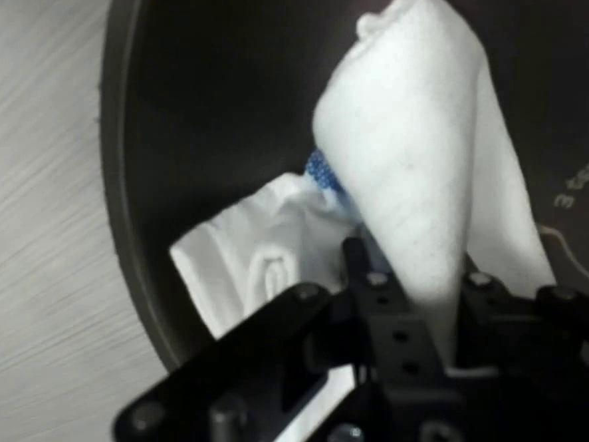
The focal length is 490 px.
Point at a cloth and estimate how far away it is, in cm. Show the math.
Location: (415, 146)
Endpoints: (361, 214), (505, 129)
Apparent span = √((505 - 361)² + (214 - 129)²) = 167 px
Physical span ≈ 5.0 cm
Depth = focal length · physical span / apparent span = 490 · 5.0 / 167 = 14.7 cm
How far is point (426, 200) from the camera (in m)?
0.13
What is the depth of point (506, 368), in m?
0.09
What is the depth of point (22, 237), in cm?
22.8
